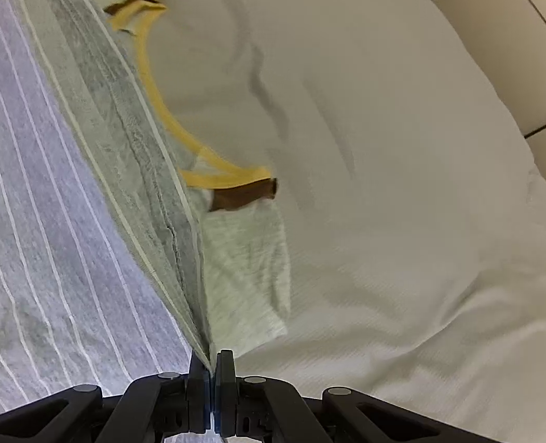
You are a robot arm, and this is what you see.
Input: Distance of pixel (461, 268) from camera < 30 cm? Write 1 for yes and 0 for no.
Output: 0
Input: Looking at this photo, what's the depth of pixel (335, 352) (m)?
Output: 0.282 m.
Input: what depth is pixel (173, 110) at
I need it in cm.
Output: 30.4 cm.
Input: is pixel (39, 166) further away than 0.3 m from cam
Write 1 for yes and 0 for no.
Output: 0
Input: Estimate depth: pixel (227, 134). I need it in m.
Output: 0.319 m.
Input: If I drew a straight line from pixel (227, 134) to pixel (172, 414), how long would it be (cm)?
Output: 26.2 cm.
